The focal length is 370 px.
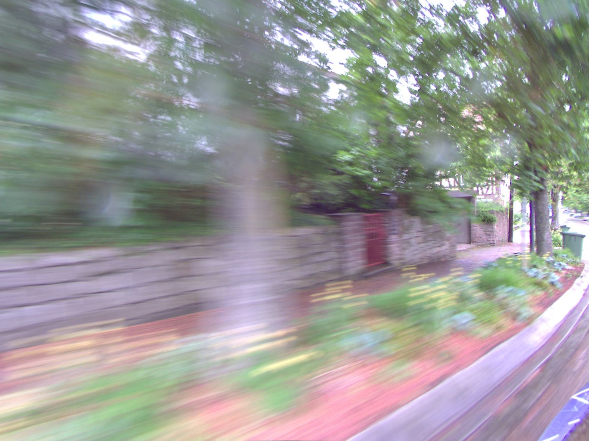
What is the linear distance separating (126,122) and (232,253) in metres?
4.12

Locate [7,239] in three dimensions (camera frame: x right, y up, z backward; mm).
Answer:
(-3247, -202, -4108)

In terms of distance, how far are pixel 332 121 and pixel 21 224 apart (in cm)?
373

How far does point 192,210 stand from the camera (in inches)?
246

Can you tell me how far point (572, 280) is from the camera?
7.77m

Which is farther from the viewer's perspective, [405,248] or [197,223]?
[405,248]

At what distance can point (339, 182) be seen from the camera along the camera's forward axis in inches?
453

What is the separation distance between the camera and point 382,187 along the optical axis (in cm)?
1158

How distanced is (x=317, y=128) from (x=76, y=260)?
358 centimetres

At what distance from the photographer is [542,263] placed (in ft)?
27.3

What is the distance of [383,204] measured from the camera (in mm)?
12217

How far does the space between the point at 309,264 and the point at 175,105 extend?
237 inches

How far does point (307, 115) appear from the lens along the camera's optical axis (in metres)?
2.58

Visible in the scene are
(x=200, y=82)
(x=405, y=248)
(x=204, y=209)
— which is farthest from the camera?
(x=405, y=248)

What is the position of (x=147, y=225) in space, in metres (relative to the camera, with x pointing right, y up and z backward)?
(-2.10, -0.07, -5.19)

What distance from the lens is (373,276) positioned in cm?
904

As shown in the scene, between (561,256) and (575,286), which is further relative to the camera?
(561,256)

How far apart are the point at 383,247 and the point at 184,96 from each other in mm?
8966

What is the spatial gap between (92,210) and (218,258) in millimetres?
1995

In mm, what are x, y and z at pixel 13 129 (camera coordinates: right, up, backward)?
(-1431, 446, -1841)

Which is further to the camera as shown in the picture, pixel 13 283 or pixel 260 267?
pixel 260 267

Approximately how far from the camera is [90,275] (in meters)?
4.58

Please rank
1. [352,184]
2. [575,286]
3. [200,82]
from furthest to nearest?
[352,184], [575,286], [200,82]
